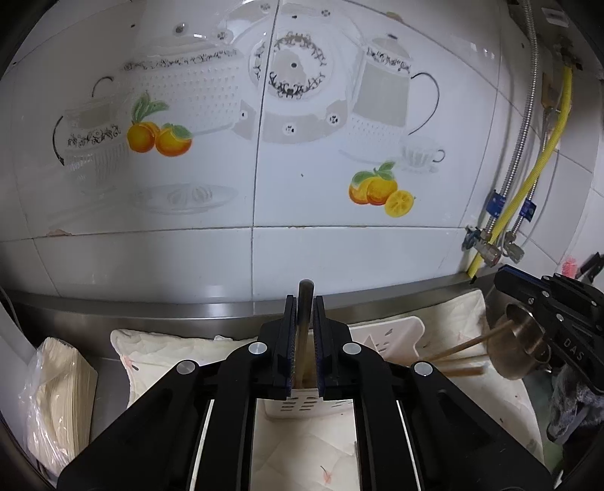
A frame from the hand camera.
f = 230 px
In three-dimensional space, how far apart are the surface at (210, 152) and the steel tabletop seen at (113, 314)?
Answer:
0.245 m
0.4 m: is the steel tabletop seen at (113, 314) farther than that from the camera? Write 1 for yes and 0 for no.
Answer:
0
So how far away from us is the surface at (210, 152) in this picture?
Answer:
0.184 m
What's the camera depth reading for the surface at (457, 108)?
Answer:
0.212 m
